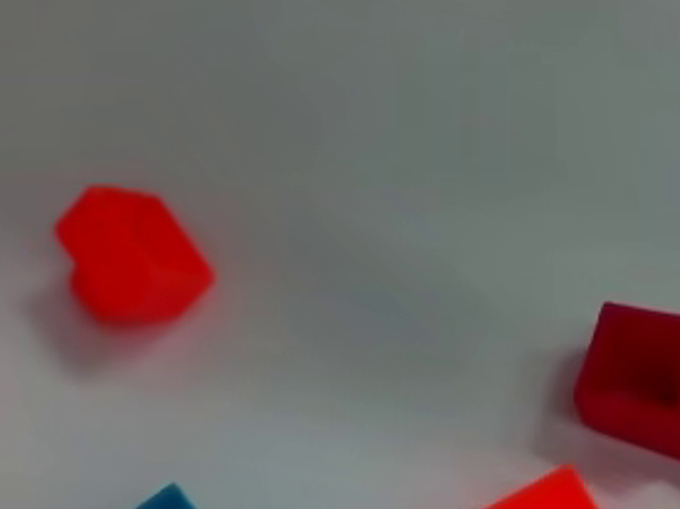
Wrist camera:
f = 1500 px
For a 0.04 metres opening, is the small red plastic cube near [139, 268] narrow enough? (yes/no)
Yes.
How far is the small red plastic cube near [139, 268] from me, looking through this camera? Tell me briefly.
The z-distance from the camera to the small red plastic cube near [139, 268] is 20.4 centimetres.
